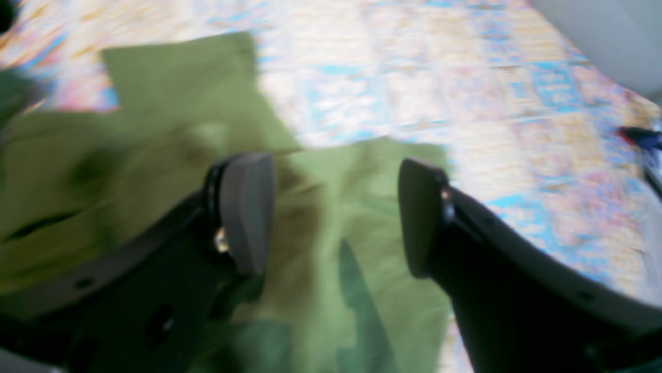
- Of pixel (620, 199) and pixel (374, 303), which lies nearer to the camera?
- pixel (374, 303)
- Which one is more in the foreground, pixel (179, 110) or pixel (56, 186)?
- pixel (56, 186)
- What distance separates pixel (374, 303) from pixel (179, 110) in mm?
- about 212 mm
- Can you estimate how far pixel (128, 55) is from pixel (620, 199) in mm?
- about 599 mm
- Pixel (313, 217) to pixel (56, 186), how far in mm?
- about 163 mm
- Quick one: depth of pixel (313, 217) in mm?
- about 222 mm
- Please report the distance between the lens and pixel (300, 218). Use mm.
- about 218 mm
